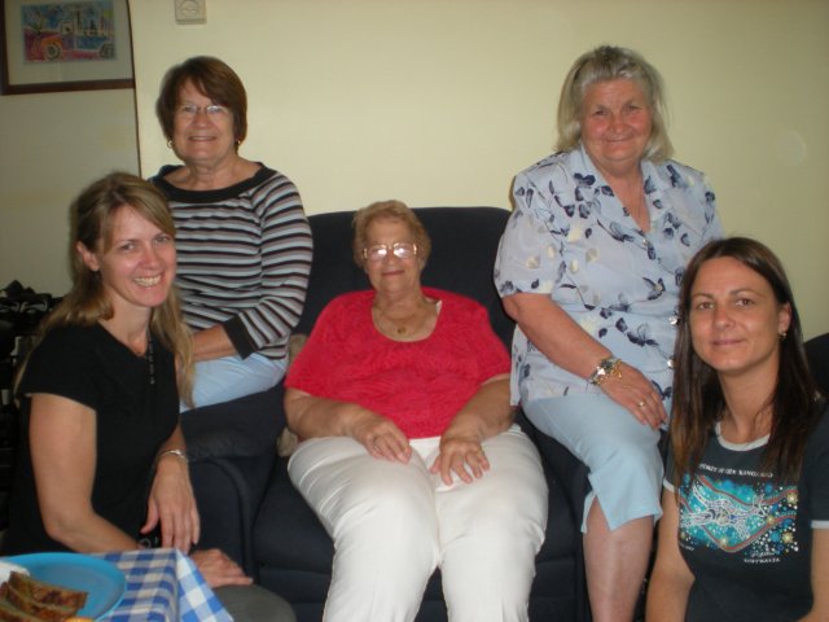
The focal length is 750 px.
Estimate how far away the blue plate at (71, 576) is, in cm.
89.3
